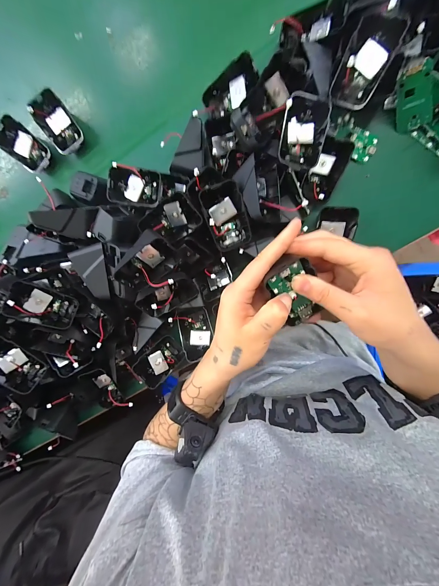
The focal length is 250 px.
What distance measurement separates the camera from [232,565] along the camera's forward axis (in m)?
0.144

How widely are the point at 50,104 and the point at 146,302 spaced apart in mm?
299

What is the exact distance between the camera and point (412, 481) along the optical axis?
6.79 inches

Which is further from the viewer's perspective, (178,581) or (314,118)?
(314,118)

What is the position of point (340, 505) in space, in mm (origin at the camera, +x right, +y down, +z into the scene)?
(81, 143, 166)

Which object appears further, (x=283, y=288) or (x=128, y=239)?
(x=128, y=239)

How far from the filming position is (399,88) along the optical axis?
0.268 meters

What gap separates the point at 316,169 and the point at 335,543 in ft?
1.116

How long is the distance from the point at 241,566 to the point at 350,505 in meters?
0.079

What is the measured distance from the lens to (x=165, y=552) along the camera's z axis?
6.70 inches

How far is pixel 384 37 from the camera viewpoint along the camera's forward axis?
0.233 meters

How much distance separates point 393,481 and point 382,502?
0.021 metres

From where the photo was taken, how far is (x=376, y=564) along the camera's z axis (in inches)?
5.21

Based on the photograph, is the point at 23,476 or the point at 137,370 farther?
the point at 23,476

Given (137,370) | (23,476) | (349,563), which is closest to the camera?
(349,563)

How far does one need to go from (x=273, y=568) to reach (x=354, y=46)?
1.418 feet

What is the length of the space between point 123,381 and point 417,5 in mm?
543

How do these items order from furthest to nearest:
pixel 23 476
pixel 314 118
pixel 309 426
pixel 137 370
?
pixel 23 476, pixel 137 370, pixel 314 118, pixel 309 426

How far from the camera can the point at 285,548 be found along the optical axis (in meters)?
0.145

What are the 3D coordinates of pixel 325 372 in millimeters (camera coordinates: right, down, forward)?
(139, 103, 319)

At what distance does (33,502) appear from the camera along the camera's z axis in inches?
20.83

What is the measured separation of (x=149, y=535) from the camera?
0.180 metres

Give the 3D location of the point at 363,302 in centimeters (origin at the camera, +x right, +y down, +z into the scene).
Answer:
(11.4, 0.8, 19.4)
